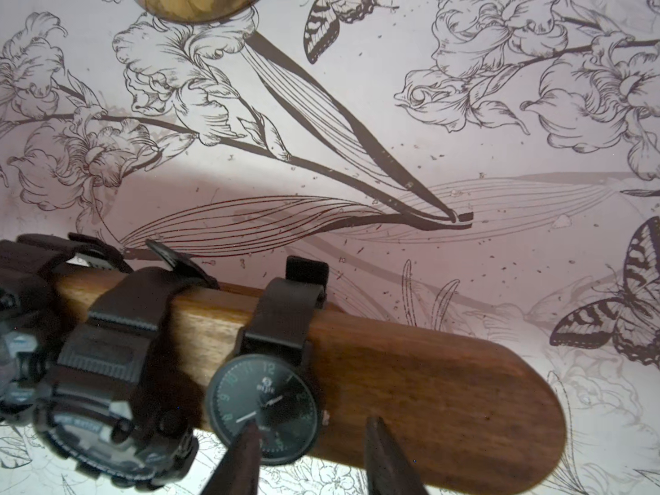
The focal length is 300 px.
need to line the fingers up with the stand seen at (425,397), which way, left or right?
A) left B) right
B) right
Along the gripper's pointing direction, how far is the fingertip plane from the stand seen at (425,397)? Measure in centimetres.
1.0 centimetres
